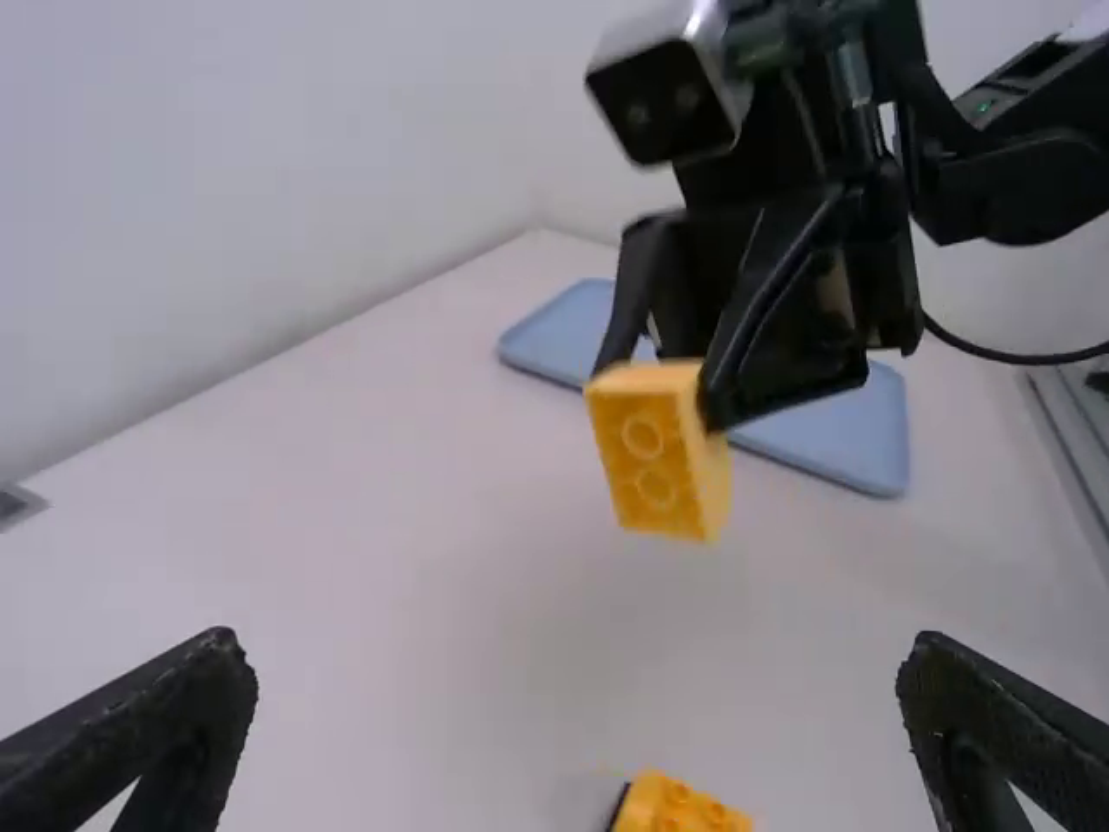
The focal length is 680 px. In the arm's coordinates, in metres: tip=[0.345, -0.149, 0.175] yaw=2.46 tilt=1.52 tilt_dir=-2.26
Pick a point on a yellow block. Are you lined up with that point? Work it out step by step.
Yellow block: at (659, 451)
Spot straight below the gripper: below the picture
Gap right in the picture: about 0.025 m
Gap up in the picture: about 0.086 m
Picture right, in the arm's axes = (cos(yaw), sin(yaw)) = (cos(2.46), sin(2.46)) = (-0.777, 0.630)
Picture up, in the arm's axes = (-sin(yaw), cos(yaw)) = (-0.630, -0.777)
Move = gap right * picture right + gap up * picture up = 0.025 * (-0.777, 0.630) + 0.086 * (-0.630, -0.777) = (-0.074, -0.051) m
Goal = tip + move = (0.345, -0.149) + (-0.074, -0.051) = (0.271, -0.200) m
Length of the move = sqrt((-0.074)^2 + (-0.051)^2) = 0.090 m
Lined up (within 0.02 m)? 0.090 >= 0.02, so no
